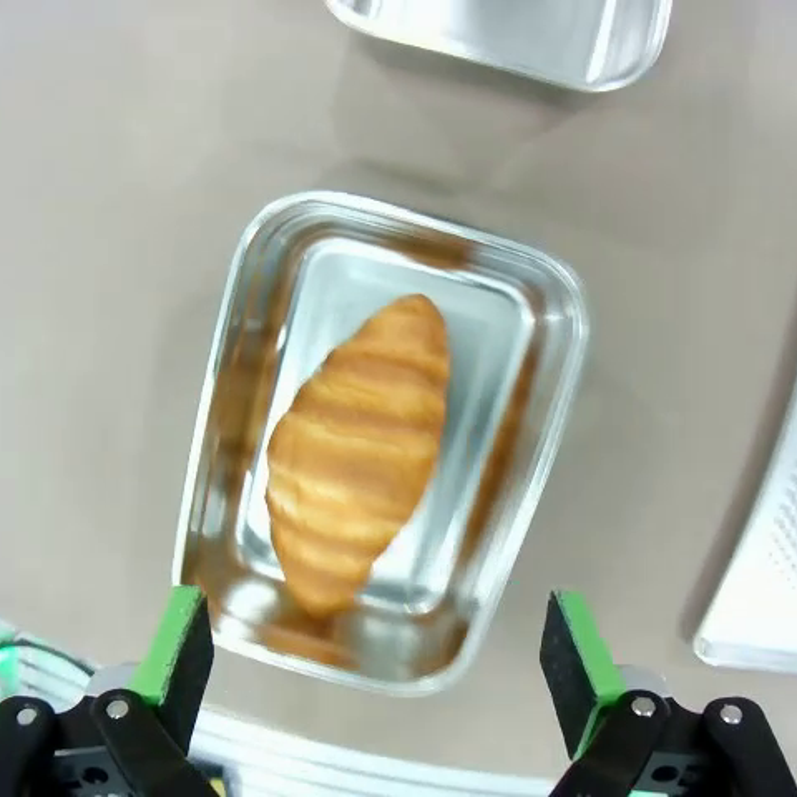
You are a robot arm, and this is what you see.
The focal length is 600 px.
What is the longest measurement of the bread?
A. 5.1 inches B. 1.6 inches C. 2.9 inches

A. 5.1 inches

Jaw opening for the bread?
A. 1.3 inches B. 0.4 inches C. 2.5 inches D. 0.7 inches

C. 2.5 inches

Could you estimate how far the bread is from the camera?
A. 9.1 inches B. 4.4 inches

A. 9.1 inches

